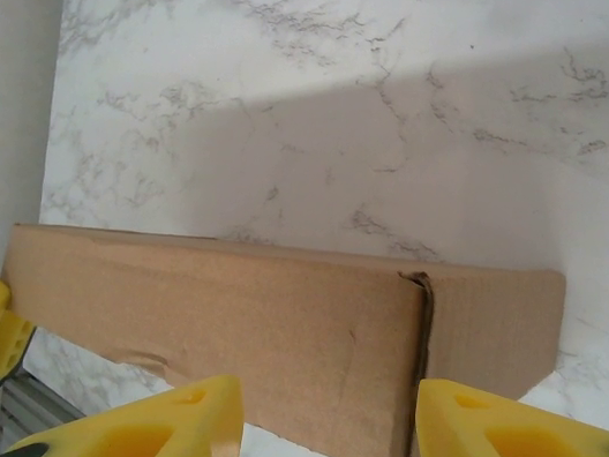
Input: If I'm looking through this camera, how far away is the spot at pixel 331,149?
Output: About 330 mm
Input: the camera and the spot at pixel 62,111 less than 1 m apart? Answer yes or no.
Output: Yes
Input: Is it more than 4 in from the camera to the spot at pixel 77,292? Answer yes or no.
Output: Yes
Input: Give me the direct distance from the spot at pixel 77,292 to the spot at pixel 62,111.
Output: About 511 mm
